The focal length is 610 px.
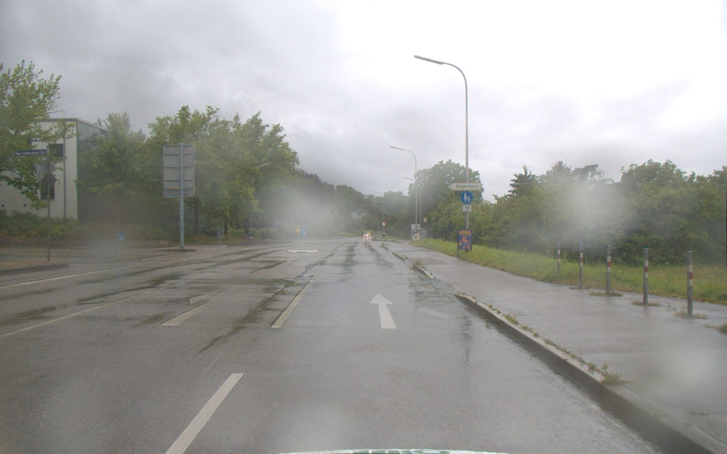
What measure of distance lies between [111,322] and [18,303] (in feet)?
11.6

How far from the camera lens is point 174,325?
937cm

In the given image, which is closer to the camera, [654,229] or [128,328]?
[128,328]

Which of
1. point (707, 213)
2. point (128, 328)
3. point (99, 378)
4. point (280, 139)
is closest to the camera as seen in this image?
point (99, 378)

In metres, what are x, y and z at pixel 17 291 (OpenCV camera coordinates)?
(-8.07, 1.48, 14.02)

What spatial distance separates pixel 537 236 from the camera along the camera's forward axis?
5302cm

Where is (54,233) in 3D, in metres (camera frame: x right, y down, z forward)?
(-22.86, 0.68, 44.41)

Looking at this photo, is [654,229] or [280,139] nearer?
[654,229]

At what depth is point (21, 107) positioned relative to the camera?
41034 mm

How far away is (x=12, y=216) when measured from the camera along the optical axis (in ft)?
166

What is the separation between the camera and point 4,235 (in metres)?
43.7

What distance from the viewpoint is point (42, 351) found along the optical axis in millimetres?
7292

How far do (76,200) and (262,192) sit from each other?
3006 cm

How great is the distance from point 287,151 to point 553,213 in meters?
38.2

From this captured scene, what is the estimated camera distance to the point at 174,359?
7.01 metres

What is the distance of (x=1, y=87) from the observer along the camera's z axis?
140 ft

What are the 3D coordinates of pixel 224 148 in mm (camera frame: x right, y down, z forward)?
(-13238, -6526, 55886)

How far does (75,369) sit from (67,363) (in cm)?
43

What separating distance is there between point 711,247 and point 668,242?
3.55 meters

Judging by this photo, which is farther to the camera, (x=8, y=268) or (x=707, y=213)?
(x=707, y=213)

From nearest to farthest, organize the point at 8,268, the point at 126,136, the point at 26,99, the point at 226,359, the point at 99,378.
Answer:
1. the point at 99,378
2. the point at 226,359
3. the point at 8,268
4. the point at 26,99
5. the point at 126,136

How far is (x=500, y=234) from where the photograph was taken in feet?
179

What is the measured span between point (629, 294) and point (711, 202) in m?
47.5
